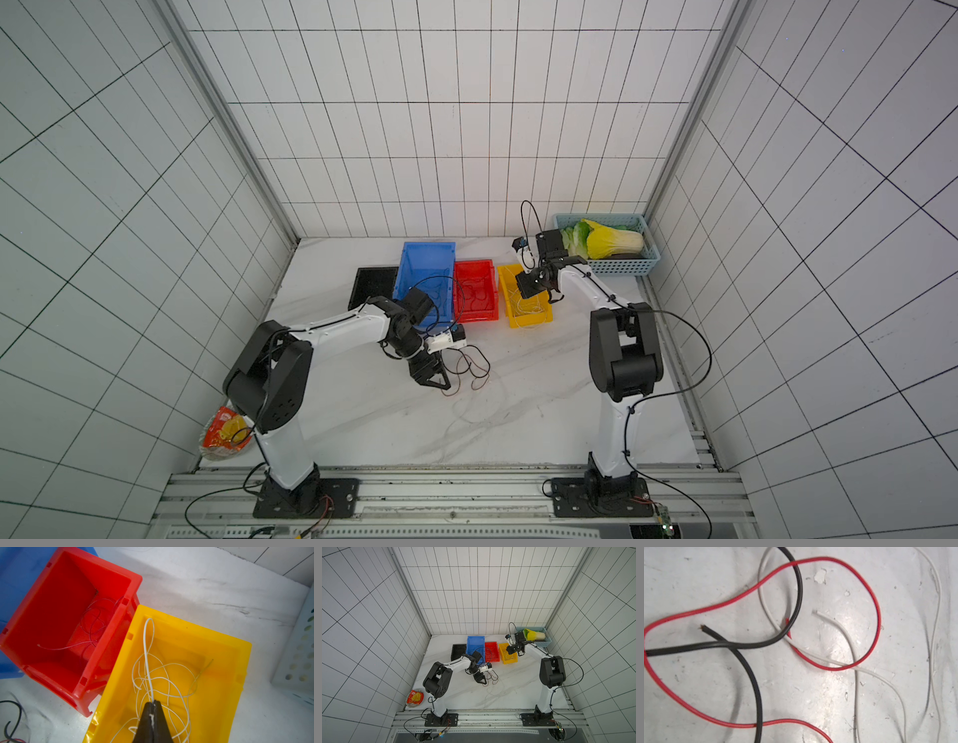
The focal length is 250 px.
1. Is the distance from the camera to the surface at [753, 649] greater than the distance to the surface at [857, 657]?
no
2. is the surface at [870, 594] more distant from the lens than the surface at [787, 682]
yes
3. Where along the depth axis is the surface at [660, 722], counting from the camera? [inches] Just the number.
4.3
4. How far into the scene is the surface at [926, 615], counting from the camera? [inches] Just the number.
6.9
